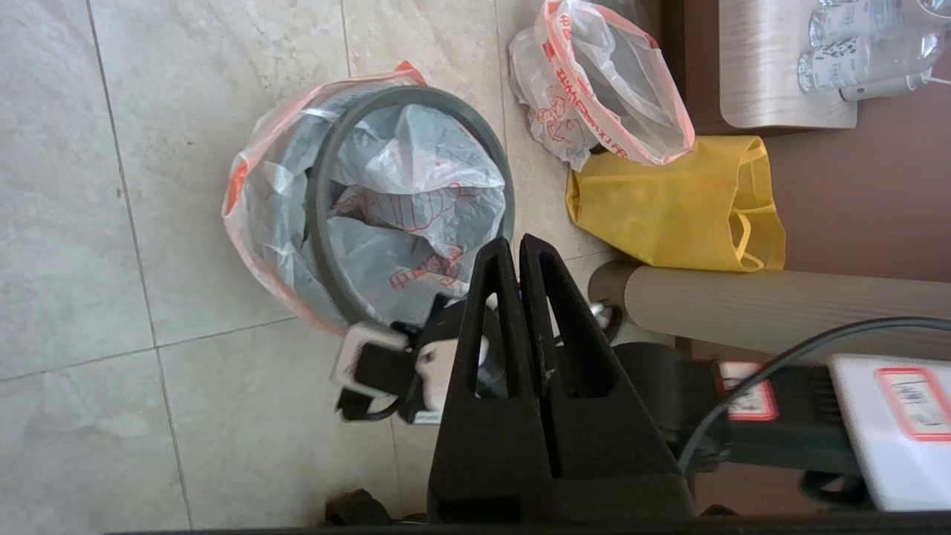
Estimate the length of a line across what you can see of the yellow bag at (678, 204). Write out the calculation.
Actual size ≈ 37.6 cm
Edges: (567, 207), (775, 203)
Size in the image = √((775 - 567)² + (207 - 203)²) = 208 px
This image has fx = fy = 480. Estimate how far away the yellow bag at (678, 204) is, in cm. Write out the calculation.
Distance from the camera = focal length × actual size / size in the image = 480 × 37.6 / 208 = 86.8 cm
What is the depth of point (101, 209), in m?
0.569
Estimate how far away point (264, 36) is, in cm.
66.3
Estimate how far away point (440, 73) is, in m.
0.830
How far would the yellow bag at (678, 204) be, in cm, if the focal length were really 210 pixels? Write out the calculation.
Distance from the camera = focal length × actual size / size in the image = 210 × 37.6 / 208 = 38.0 cm
